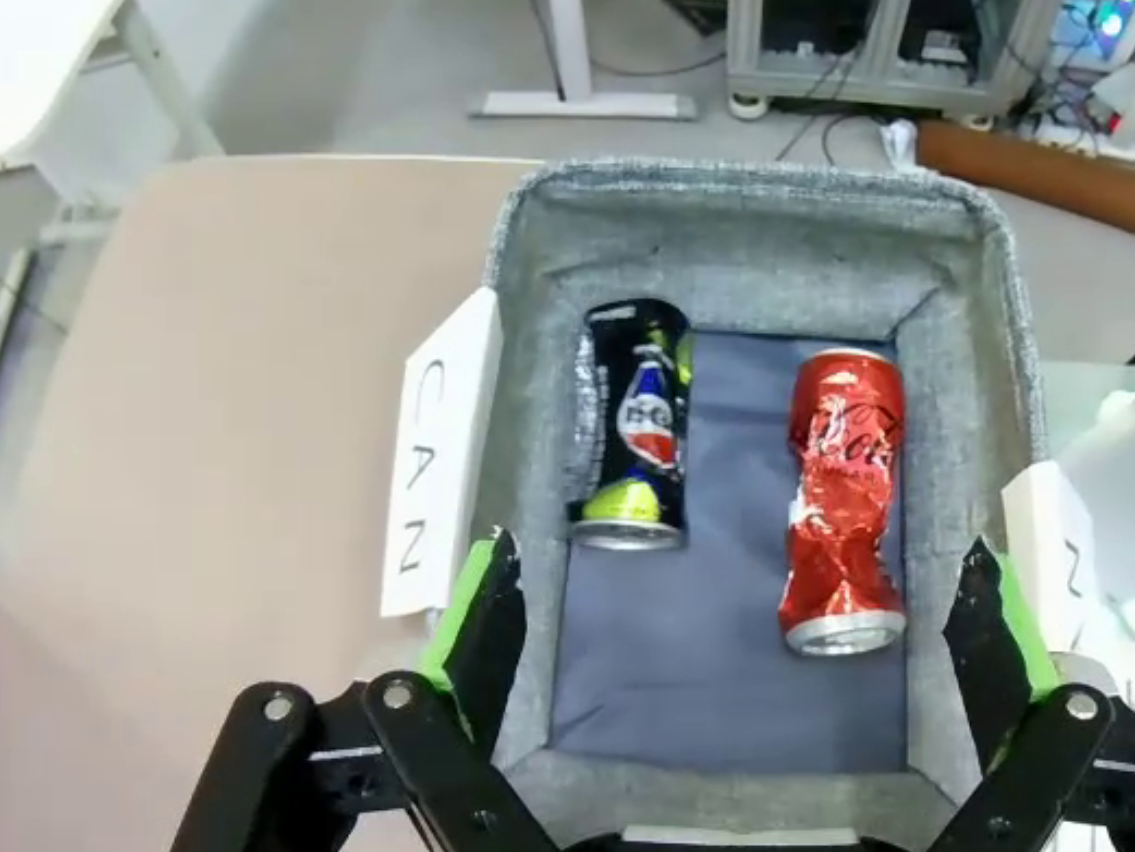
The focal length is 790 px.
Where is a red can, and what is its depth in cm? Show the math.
Location: (837, 502)
Endpoints: (840, 349), (840, 654)
Span in pixels = 654 - 349 = 305 px
True span: about 13.7 cm
Depth = focal length * true span / span in pixels = 790 * 13.7 / 305 = 35.5 cm
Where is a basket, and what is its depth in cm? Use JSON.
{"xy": [746, 201], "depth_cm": 35.6}
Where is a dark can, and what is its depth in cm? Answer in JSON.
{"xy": [639, 426], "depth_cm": 34.9}
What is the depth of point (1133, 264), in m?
1.368
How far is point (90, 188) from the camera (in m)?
1.495
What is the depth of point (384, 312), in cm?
42.9
